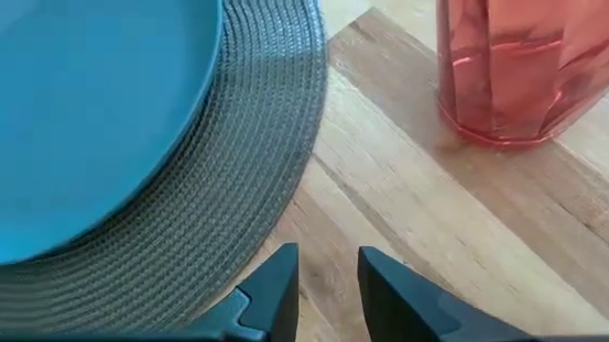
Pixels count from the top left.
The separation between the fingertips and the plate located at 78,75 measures 24.9 cm.
